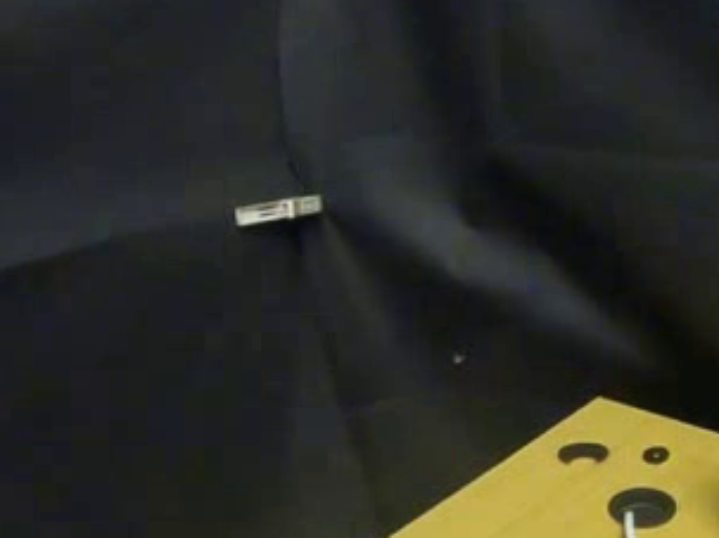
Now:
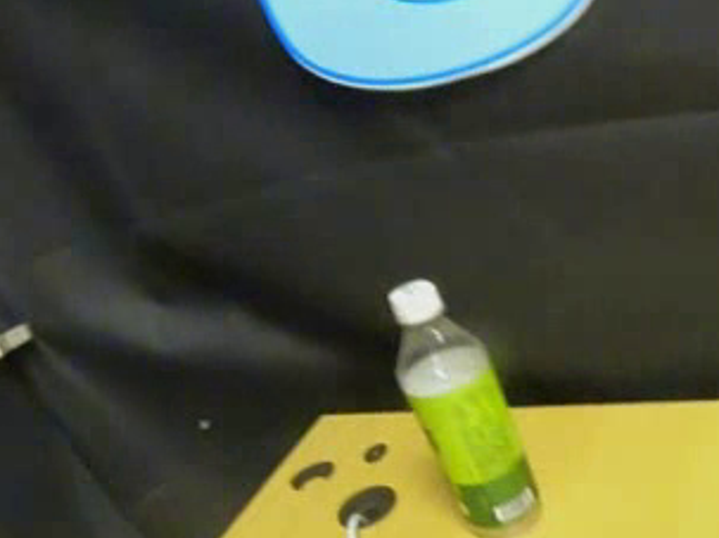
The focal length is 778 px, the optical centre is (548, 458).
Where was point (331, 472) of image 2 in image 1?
[603, 457]
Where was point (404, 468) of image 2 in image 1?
[687, 481]
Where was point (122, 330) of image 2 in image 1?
[419, 237]
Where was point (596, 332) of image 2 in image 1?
out of view
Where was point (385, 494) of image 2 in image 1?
[661, 500]
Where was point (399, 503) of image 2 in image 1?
[678, 515]
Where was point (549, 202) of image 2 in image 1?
out of view
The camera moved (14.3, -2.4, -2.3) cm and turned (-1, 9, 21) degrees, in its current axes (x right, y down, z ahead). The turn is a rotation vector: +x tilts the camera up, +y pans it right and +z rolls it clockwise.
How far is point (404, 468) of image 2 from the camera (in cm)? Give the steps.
Same point in image 1: (687, 481)
Lens distortion: small
Without the rotation = (687, 481) rotated by (1, -9, -21) degrees = (563, 439)
Parallax in x = 563 - 404 = 159 px
Pixels from centre = 563 - 548 = 15 px
Depth = (focal length * move right - pixels from centre * move ahead) / parallax = (778 * 14.3 - 15 * (-2.3)) / 159 = (11125.4 - (-34.5)) / 159 = 11159.9 / 159 = 70.2 cm
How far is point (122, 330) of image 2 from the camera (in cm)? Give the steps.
Same point in image 1: (419, 237)
Lens distortion: too large to triangulate
Estimated depth ~ 78.6 cm
